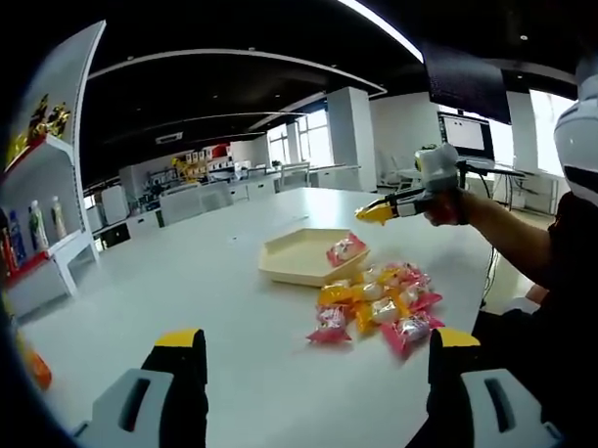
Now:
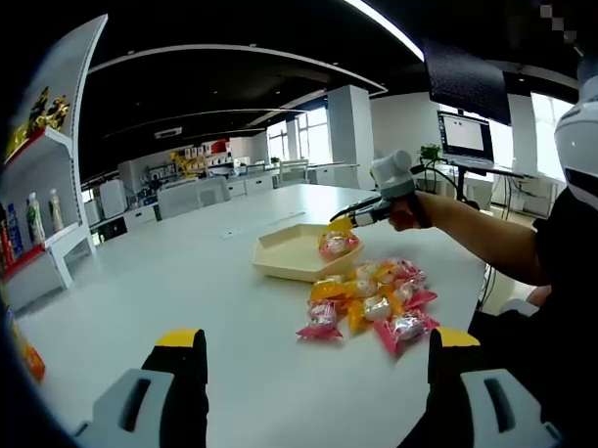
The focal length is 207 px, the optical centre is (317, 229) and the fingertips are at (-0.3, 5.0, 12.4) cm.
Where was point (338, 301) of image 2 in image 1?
[346, 305]
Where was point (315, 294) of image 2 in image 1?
[323, 298]
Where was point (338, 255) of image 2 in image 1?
[344, 259]
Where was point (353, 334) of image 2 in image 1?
[361, 337]
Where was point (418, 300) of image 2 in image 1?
[424, 302]
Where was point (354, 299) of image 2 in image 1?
[362, 303]
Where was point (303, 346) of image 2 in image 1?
[311, 350]
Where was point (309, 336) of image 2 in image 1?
[318, 340]
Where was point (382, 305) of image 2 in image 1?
[389, 308]
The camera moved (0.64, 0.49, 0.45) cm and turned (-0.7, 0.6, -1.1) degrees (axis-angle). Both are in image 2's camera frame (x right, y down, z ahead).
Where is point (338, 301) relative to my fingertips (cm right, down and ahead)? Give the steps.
In image 1: (346, 305)
Lens distortion: small
With the camera's turn undone = (346, 305) rotated by (0.7, -0.6, 1.1) degrees = (342, 303)
Parallax in x = 342 - 338 = 4 px, too small to triangulate
Estimated depth ≈ 24.2 cm
Right of the camera ≈ 2.6 cm
Down from the camera ≈ 8.9 cm
From the fingertips = (right, down, depth) - fingertips = (2.6, 8.9, 24.2) - (-0.3, 5.0, 12.4) = (2.9, 3.9, 11.8) cm
Between the fingers? no
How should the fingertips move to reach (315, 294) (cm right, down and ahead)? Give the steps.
In image 1: (323, 298)
Lens distortion: small
With the camera's turn undone = (323, 298) rotated by (0.7, -0.6, 1.1) degrees = (320, 295)
Parallax in x = 320 - 315 = 5 px, too small to triangulate
Estimated depth ≈ 26.6 cm
Right of the camera ≈ -0.2 cm
Down from the camera ≈ 8.7 cm
From the fingertips = (right, down, depth) - fingertips = (-0.2, 8.7, 26.6) - (-0.3, 5.0, 12.4) = (0.1, 3.7, 14.2) cm
Between the fingers? no
